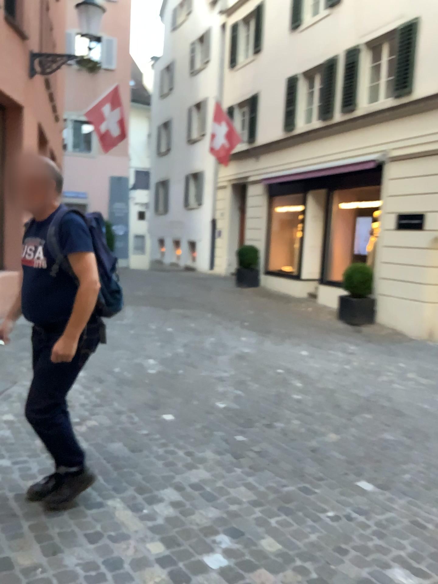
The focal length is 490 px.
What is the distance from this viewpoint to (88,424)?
3.46 meters

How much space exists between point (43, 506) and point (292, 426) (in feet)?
7.30

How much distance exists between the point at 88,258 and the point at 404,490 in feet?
8.04

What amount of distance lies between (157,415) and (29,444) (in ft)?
3.50

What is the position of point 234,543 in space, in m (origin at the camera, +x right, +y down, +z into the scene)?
(0.08, 1.18, 2.26)

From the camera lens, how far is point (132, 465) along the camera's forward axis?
291cm

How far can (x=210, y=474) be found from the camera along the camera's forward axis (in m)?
2.94

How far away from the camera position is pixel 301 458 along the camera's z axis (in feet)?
11.1

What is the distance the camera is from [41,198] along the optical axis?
222cm

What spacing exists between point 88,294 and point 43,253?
0.28 metres

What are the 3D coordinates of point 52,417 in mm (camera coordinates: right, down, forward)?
(-748, 595, 2229)

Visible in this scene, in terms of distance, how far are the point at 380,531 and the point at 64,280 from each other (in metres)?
2.05

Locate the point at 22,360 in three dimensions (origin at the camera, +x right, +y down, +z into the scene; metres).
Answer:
(-1.89, 0.73, 4.78)

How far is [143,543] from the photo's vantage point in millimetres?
2170

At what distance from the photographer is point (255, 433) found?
3750 mm

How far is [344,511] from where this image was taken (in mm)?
2736

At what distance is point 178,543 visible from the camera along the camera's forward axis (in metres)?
2.20
